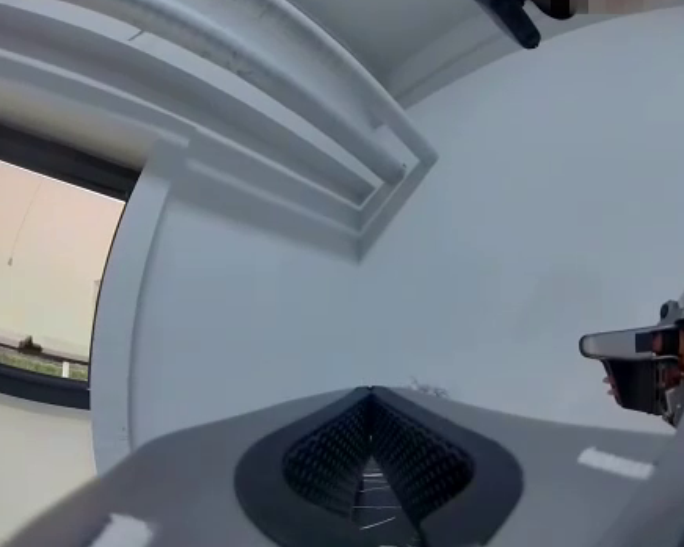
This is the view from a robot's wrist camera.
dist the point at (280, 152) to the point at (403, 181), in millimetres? 653 millimetres
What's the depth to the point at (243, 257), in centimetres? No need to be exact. 87 centimetres
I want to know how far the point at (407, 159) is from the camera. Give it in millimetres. 1217 millimetres
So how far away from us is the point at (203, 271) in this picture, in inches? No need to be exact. 30 inches
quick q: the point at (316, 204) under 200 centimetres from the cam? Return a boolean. True
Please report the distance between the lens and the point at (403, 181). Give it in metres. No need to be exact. 1.20 metres
